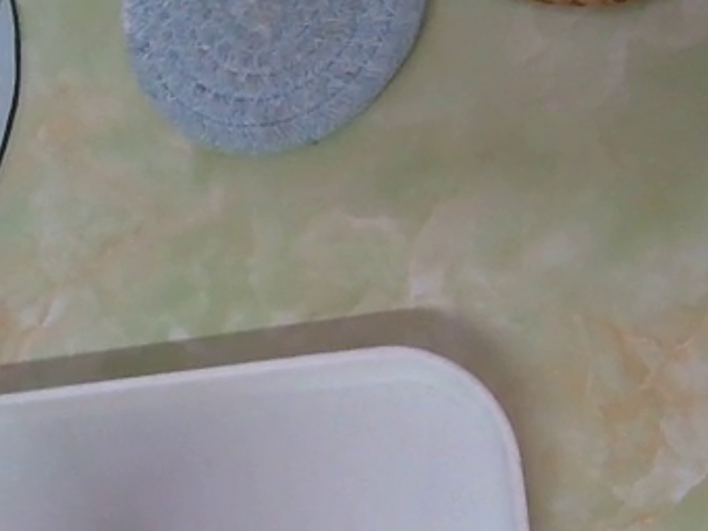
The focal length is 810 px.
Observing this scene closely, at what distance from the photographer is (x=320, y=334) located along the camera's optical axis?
24.2cm

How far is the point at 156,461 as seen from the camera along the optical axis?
253mm

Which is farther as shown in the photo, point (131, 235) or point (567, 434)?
point (131, 235)

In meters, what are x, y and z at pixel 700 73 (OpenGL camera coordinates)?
(0.094, 0.052, -0.212)

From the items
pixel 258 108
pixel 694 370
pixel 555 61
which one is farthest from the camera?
pixel 258 108

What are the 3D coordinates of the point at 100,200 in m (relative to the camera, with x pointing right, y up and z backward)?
(-0.083, 0.021, -0.276)

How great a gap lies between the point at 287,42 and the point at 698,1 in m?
0.121

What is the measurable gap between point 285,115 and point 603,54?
9.5cm

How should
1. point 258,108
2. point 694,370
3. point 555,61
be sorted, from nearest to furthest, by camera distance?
point 694,370 → point 555,61 → point 258,108

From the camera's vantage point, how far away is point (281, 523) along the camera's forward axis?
9.28 inches

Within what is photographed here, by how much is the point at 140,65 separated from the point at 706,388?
199mm

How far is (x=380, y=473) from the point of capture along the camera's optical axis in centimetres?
22.7

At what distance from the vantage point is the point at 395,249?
237mm

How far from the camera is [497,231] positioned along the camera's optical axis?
0.227m

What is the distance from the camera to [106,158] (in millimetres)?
277

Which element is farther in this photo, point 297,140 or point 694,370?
point 297,140

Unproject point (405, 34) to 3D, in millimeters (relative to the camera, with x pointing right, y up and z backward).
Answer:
(16, 68, -238)

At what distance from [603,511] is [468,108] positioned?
0.119 metres

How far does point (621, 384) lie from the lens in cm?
21.0

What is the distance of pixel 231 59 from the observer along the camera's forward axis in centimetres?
25.8

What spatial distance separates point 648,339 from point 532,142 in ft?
0.210

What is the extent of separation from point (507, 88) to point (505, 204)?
0.034 metres
